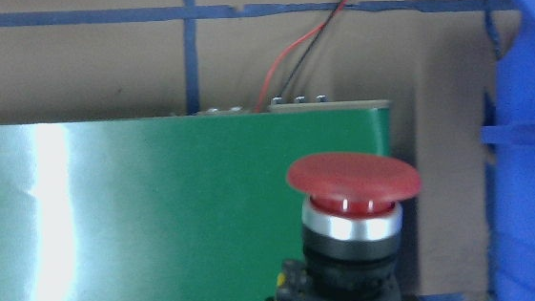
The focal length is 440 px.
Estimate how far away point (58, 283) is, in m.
0.28
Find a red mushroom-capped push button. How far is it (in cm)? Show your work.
Pixel: (353, 185)
Endpoints: (291, 185), (420, 185)
Span in the image = 420 - 291 = 129 px
Real span: about 3.9 cm
Distance = focal length * real span / span in the image = 440 * 3.9 / 129 = 13.3 cm
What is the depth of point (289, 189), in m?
0.29
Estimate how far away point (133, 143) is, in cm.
27.9
